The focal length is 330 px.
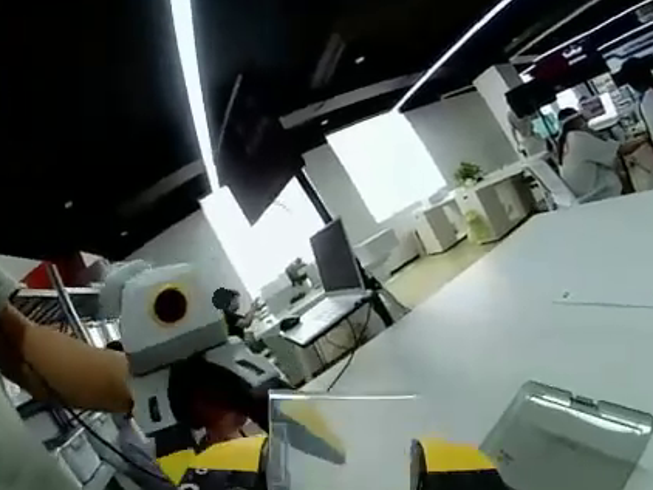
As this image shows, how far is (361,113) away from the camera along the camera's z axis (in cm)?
494.3

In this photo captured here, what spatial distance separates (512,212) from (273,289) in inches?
117.29

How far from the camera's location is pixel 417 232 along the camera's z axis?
494.0 cm

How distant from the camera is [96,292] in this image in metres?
2.111

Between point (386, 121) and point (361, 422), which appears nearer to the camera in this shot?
point (361, 422)

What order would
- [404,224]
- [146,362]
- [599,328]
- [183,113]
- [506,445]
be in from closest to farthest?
[146,362], [506,445], [599,328], [183,113], [404,224]

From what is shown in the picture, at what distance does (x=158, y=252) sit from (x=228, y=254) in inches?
42.59

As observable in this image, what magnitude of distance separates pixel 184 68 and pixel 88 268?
207.6 cm

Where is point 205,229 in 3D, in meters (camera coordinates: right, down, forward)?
(-1.701, -0.255, 4.379)

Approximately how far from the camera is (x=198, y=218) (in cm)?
439.5

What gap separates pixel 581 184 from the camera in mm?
1488

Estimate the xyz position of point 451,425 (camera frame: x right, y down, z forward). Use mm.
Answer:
(177, 248, 381)

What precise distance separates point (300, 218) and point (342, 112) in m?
1.784

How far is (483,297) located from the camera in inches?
28.93

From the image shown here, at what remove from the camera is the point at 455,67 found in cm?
453.0

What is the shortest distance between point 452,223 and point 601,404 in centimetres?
470.5

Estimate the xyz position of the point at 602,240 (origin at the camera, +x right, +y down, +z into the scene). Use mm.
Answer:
(668, -44, 585)

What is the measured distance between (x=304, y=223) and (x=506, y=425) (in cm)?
419.6

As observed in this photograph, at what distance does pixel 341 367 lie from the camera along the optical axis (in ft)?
2.703

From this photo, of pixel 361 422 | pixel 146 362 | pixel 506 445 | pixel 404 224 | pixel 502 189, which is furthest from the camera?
pixel 404 224

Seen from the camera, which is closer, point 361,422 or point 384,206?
point 361,422

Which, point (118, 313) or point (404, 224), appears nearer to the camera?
point (118, 313)

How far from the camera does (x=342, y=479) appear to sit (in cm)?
9.2
